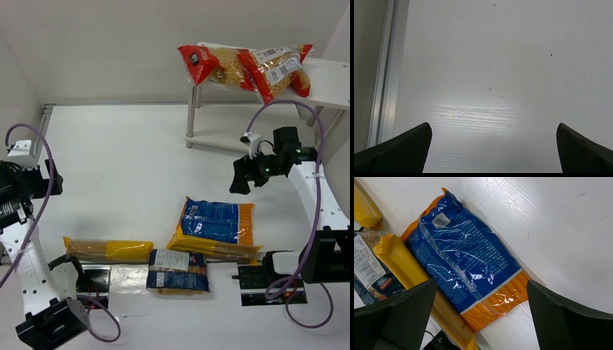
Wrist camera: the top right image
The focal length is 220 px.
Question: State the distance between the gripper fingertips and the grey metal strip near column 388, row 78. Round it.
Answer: Close to 29 cm.

